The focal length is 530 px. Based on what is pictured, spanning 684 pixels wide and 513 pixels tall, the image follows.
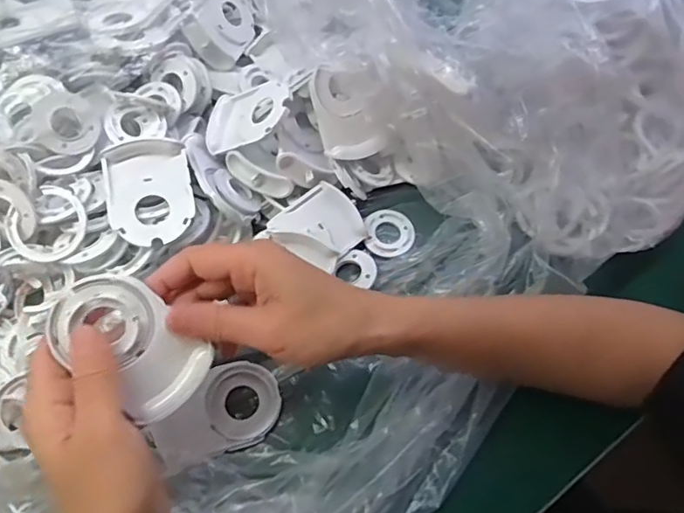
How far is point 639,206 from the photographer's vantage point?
16.07 inches

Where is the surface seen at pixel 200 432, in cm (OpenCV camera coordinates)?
(-9.4, 11.6, 36.3)

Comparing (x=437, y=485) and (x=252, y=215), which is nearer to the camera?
(x=437, y=485)

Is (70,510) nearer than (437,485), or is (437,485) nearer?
(70,510)

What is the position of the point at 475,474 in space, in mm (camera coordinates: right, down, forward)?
(92, 149, 373)

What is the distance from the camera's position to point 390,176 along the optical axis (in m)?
0.455

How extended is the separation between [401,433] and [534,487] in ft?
0.332

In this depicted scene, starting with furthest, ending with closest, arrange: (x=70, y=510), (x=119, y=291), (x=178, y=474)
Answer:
(x=178, y=474) > (x=119, y=291) > (x=70, y=510)

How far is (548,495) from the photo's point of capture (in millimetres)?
373

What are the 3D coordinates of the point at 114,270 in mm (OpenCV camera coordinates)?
(-157, 9, 373)

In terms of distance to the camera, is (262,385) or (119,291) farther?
(262,385)

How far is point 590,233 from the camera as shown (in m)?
0.421

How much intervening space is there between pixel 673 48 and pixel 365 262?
284 mm

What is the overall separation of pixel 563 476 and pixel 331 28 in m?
0.382

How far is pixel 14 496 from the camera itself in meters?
0.316

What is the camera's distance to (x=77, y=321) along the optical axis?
0.283 meters

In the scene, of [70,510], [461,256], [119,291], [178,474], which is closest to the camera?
[70,510]

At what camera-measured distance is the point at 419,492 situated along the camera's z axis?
347mm

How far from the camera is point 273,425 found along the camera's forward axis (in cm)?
37.7

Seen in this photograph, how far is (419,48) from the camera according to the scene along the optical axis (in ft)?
1.280

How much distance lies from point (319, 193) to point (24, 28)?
26.3cm

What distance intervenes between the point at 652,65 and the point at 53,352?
450mm

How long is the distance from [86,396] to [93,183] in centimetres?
18.1
